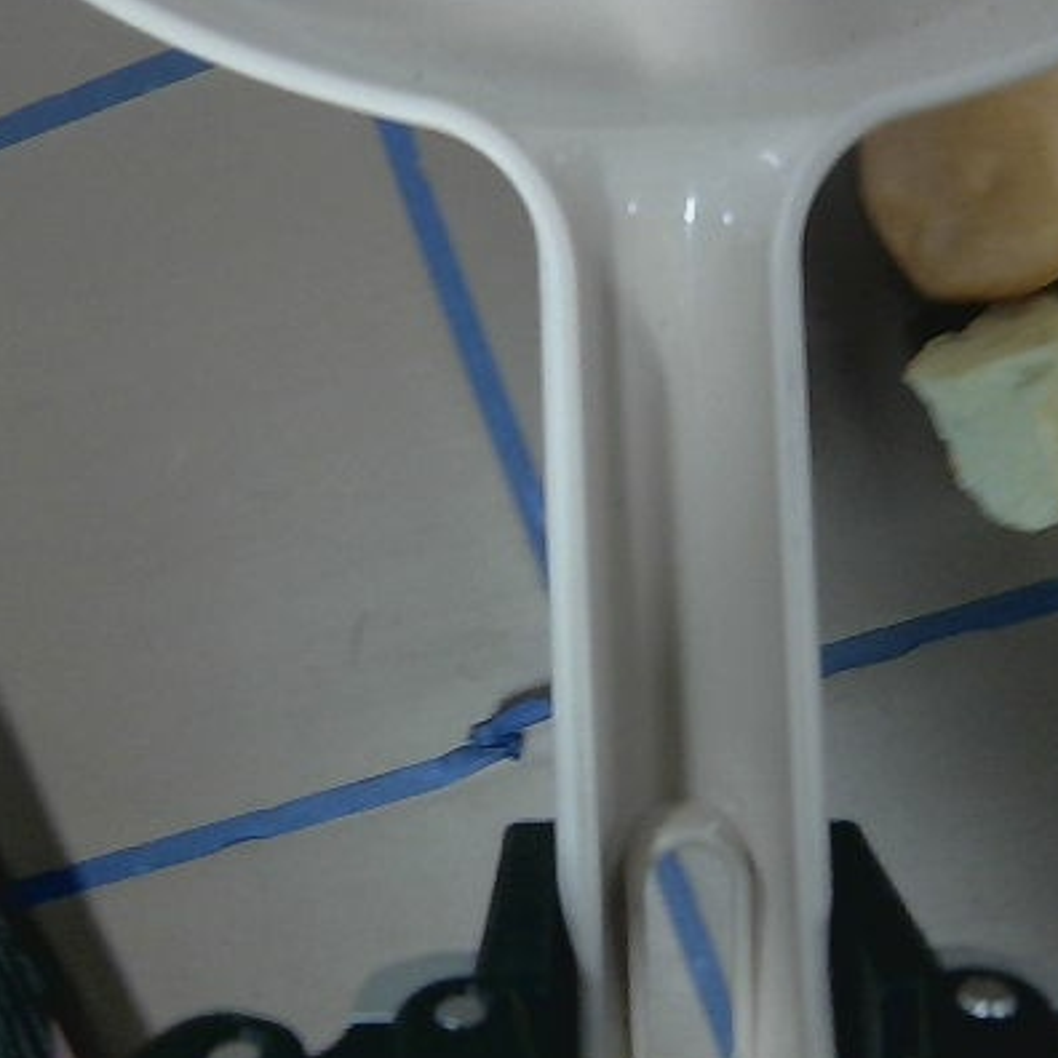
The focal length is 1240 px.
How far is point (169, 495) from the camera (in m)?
0.396
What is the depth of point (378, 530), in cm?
39.0
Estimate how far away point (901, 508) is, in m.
0.374
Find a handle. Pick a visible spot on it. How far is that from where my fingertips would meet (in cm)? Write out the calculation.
Where the fingertips would meet: pixel (680, 903), depth: about 16.0 cm
Handle: pixel (679, 533), depth: about 15.2 cm
Ahead = object depth - fingertip depth = 15.2 - 16.0 = -0.8 cm
Right of the fingertips: about -0.1 cm
Down from the fingertips: about -4.8 cm
Distance = sqrt(ahead^2 + right^2 + down^2) = sqrt((-0.8)^2 + (-0.1)^2 + (-4.8)^2) = 4.9 cm
